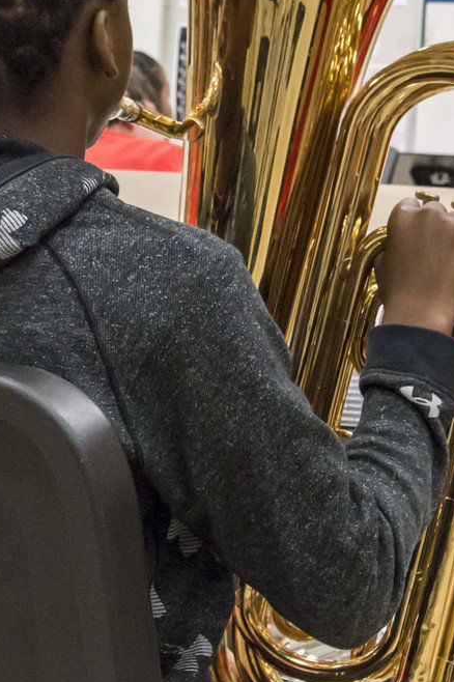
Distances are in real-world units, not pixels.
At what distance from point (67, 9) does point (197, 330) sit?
23cm

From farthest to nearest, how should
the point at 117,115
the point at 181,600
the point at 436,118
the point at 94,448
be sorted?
the point at 436,118 → the point at 117,115 → the point at 181,600 → the point at 94,448

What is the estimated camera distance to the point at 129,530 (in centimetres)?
65

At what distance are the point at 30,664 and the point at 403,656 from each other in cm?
42

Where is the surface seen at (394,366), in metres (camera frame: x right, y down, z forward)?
(0.11, 0.02, 0.86)

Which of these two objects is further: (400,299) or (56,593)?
(400,299)

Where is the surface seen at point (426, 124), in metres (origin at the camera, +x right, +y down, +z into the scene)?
(0.75, -0.81, 4.79)

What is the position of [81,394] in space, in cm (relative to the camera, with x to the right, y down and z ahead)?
(-7, 3, 65)

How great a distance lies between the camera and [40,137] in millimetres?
822

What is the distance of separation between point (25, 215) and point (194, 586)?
0.25m

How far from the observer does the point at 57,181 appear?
2.43 feet

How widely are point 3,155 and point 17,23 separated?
0.26ft

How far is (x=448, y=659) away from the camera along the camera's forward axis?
3.32 ft

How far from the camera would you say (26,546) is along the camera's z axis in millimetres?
667

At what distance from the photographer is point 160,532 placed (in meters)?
0.77

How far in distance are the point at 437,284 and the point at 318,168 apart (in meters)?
0.23

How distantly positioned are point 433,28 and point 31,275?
432 cm

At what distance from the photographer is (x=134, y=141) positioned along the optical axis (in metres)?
2.19

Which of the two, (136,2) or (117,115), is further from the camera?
(136,2)

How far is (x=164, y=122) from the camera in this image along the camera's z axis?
1.06 meters

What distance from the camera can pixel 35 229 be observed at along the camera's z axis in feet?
2.36

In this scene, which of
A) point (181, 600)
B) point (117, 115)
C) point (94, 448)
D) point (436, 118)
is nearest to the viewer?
point (94, 448)

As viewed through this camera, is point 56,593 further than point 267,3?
No
